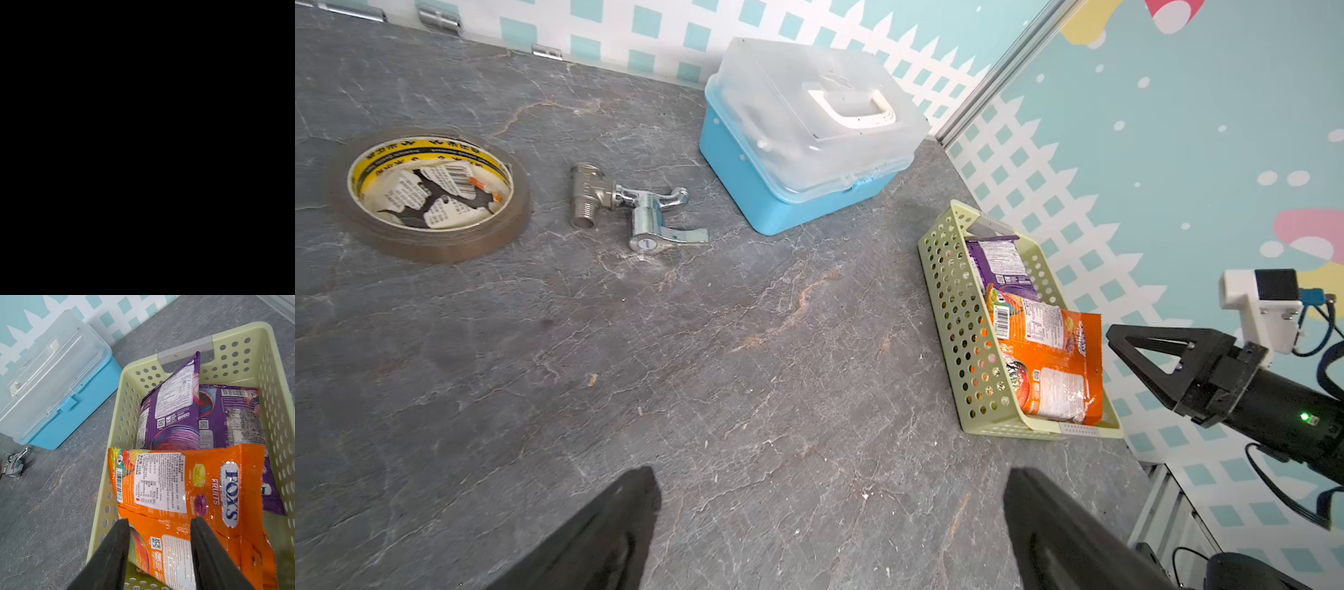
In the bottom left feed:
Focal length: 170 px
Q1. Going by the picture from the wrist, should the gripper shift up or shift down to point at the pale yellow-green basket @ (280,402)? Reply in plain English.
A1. Up, in the image.

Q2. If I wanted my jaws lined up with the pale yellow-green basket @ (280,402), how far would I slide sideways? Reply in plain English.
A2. Should be 12.2 cm right.

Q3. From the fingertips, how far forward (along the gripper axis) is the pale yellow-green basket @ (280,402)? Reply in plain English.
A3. Approx. 10.5 cm.

